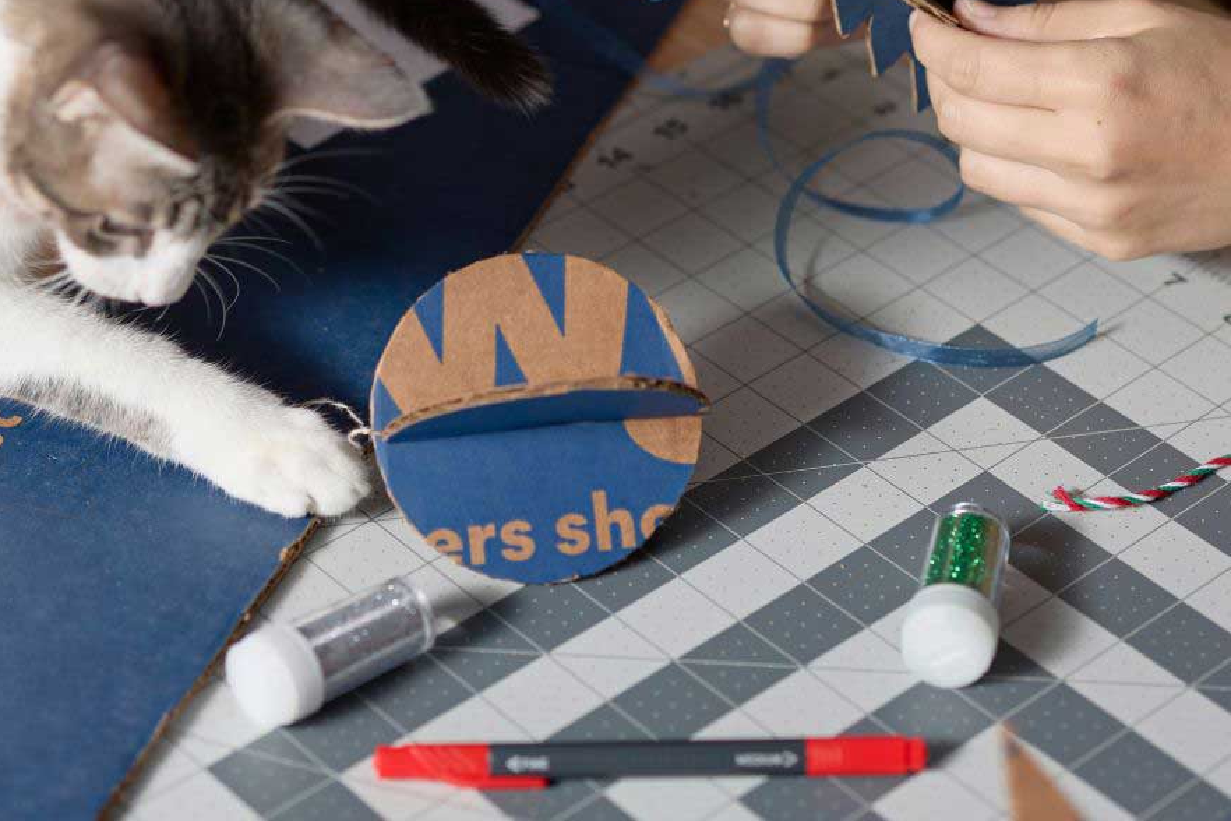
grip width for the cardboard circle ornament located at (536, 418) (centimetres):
9.4
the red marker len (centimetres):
14.5
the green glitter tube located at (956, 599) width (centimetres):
2.3
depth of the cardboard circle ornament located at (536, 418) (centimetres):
78.7
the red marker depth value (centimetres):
72.1
